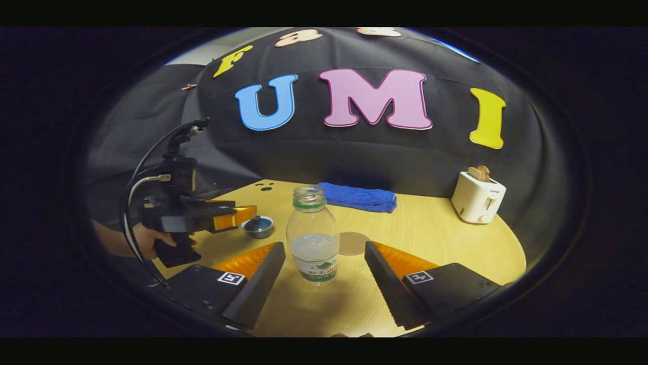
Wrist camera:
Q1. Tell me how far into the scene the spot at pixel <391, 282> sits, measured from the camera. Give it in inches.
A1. 3.0 inches

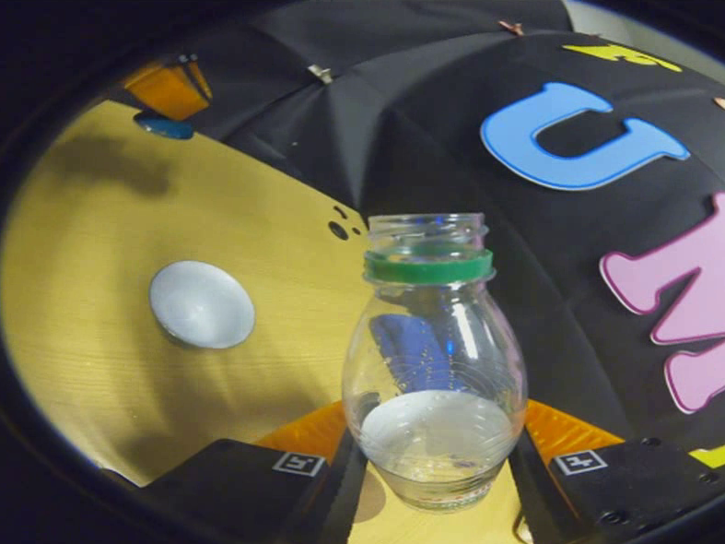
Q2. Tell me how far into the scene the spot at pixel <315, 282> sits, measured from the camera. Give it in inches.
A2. 16.0 inches

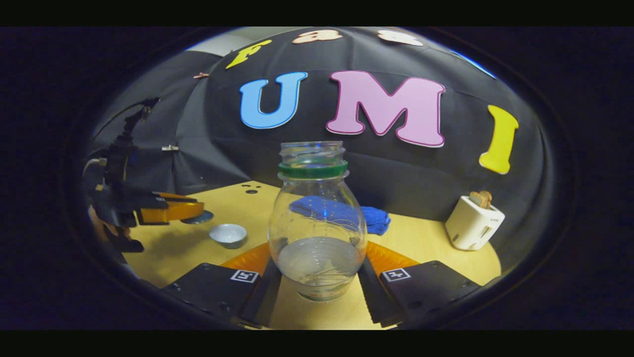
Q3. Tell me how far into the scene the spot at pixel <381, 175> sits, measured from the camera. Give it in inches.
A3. 19.3 inches

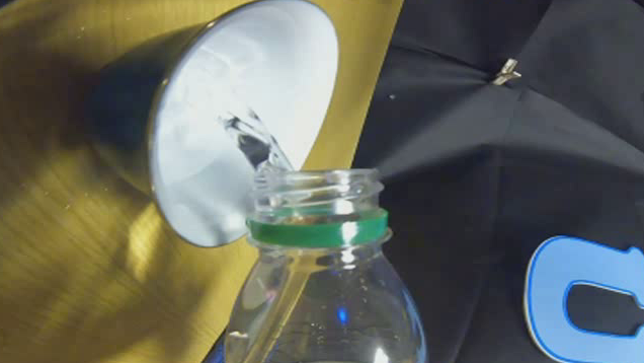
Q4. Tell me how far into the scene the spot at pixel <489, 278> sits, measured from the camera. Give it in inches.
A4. 16.4 inches

